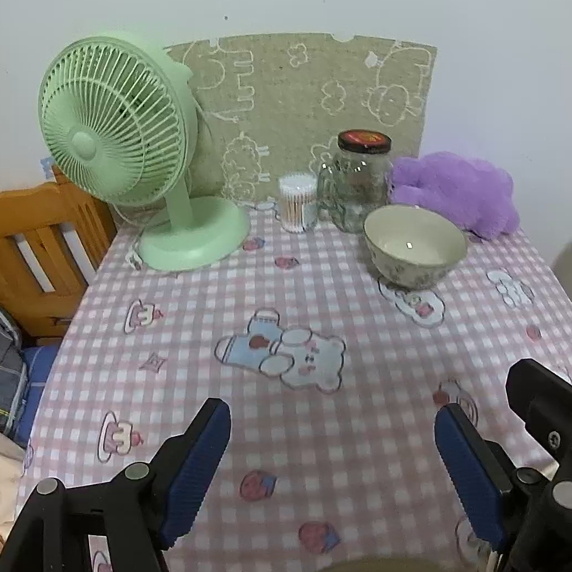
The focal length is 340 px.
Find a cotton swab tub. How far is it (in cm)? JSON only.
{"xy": [297, 202], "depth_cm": 44.6}
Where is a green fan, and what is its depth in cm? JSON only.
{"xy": [122, 144], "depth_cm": 24.2}
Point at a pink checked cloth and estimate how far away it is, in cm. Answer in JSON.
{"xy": [327, 381], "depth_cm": 32.5}
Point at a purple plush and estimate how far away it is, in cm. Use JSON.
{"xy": [458, 191], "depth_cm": 45.8}
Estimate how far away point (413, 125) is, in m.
0.46
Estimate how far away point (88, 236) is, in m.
0.50
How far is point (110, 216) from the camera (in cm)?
51.8
